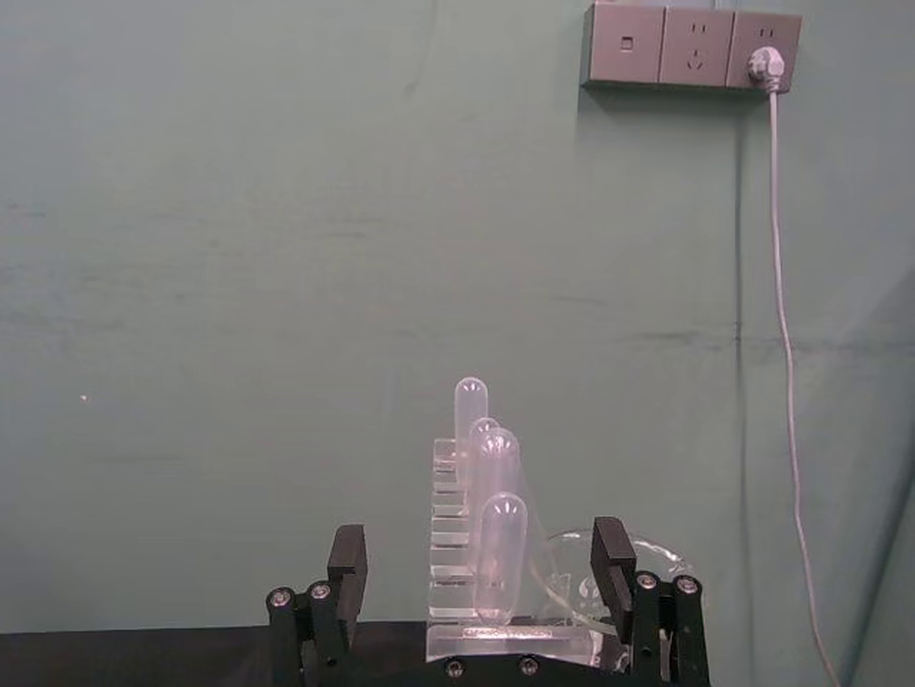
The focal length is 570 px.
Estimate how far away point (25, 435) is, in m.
0.733
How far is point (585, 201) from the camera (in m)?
0.725
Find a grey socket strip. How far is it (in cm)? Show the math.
Pixel: (694, 47)
Edges: (583, 42), (794, 58)
Size in pixels = sqrt((794 - 583)^2 + (58 - 42)^2) = 212 px
Actual size: about 25.8 cm
Distance = focal length * actual size / size in pixels = 570 * 25.8 / 212 = 69.4 cm
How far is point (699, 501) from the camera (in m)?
0.845
